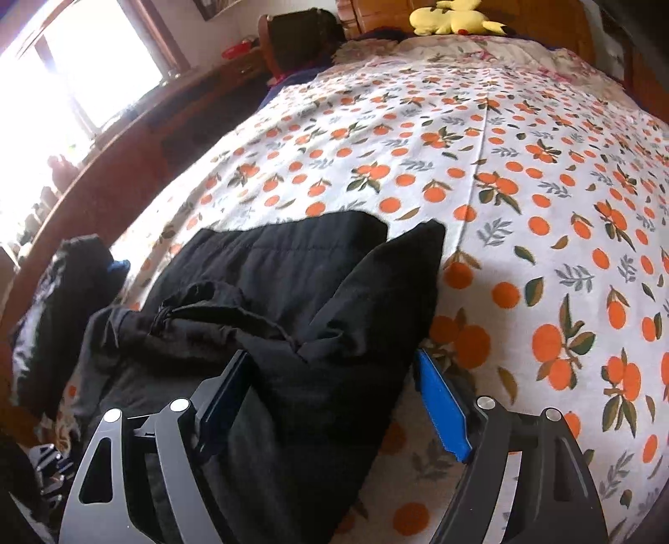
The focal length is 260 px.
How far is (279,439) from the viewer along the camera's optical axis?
0.103 m

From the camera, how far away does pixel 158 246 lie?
31.3 centimetres

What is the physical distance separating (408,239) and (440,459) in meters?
0.126

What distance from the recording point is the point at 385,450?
12.0 centimetres

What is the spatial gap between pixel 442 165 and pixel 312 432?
265mm

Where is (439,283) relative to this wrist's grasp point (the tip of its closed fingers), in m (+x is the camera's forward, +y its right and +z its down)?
(0.038, 0.071, -0.037)

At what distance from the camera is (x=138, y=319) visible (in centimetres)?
14.7

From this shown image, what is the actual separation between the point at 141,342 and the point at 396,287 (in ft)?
0.551

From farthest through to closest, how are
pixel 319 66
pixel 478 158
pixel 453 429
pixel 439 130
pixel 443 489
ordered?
1. pixel 319 66
2. pixel 439 130
3. pixel 478 158
4. pixel 443 489
5. pixel 453 429

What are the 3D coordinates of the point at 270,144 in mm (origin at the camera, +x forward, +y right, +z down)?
(387, -111, -240)

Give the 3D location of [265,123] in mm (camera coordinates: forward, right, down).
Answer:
(552, -180, -415)

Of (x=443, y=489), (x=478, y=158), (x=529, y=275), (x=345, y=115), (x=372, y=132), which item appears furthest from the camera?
(x=345, y=115)

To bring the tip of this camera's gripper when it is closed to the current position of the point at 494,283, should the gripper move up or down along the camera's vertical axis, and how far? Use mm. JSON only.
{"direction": "up", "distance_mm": 37}

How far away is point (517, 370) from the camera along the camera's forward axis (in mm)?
117

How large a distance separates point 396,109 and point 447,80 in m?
0.227

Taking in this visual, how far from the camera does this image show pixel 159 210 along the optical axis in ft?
1.440

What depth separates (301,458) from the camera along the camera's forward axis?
98 millimetres

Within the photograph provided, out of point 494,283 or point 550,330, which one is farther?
point 494,283

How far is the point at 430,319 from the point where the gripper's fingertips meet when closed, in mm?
63

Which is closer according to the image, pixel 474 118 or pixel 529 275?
pixel 529 275

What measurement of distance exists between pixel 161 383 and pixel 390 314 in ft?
0.499

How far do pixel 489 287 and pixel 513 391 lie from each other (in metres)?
0.071

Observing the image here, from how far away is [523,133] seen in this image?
23.2 centimetres

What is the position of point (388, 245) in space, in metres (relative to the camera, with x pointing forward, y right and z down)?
(0.139, 0.030, -0.021)

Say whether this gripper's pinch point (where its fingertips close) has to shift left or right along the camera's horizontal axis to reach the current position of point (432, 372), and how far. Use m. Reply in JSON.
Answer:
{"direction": "right", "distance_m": 0.039}

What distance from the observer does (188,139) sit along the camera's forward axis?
3.073 ft

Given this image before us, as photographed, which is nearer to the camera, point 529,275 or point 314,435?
point 314,435
